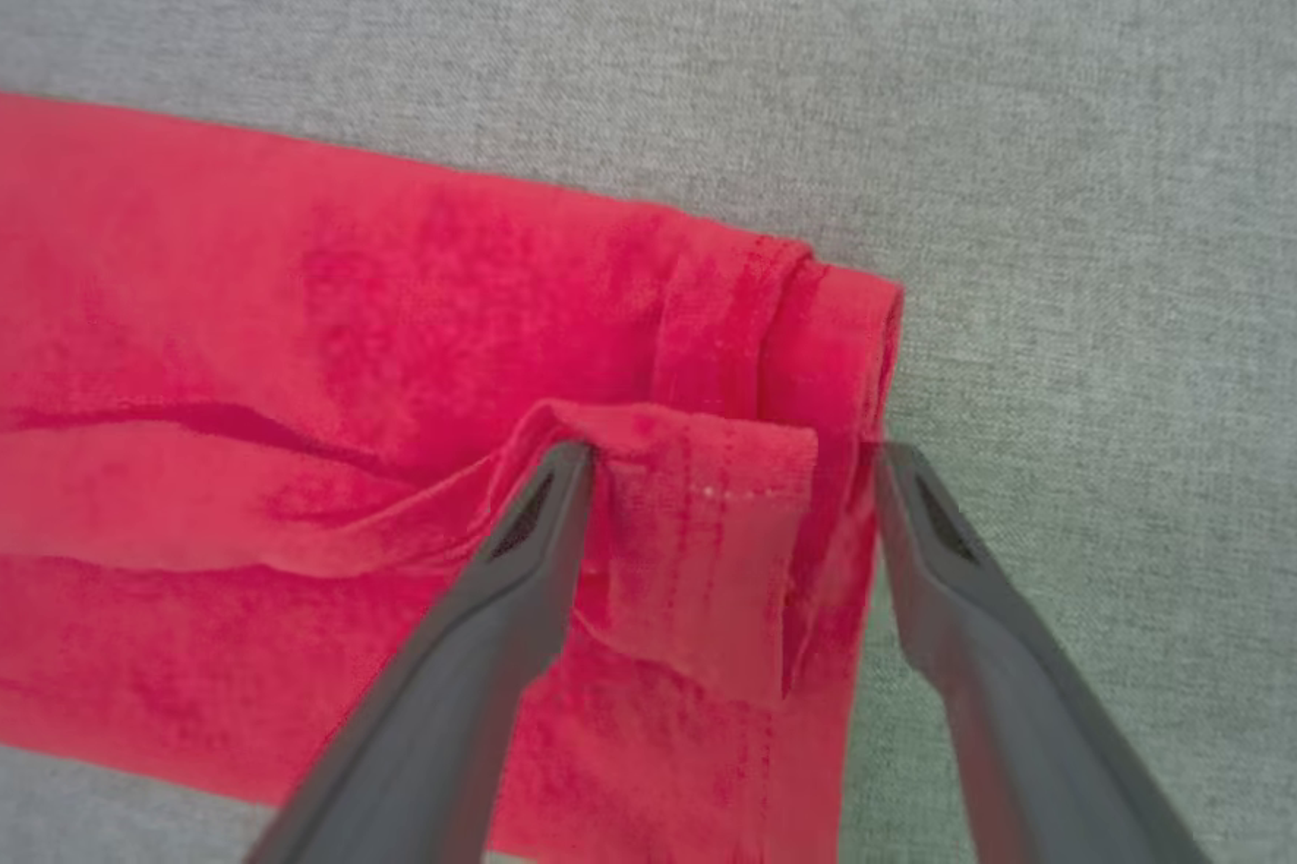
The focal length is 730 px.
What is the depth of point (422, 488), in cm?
11.8
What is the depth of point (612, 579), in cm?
10.6
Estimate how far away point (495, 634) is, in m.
0.07
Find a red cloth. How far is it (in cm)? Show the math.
Pixel: (201, 356)
Edge pixels: (254, 800), (373, 155)
Apparent size = sqrt((373 - 254)^2 + (800 - 155)^2) = 656 px
Physical size ≈ 11.5 cm
Distance = focal length * physical size / apparent size = 730 * 11.5 / 656 = 12.8 cm
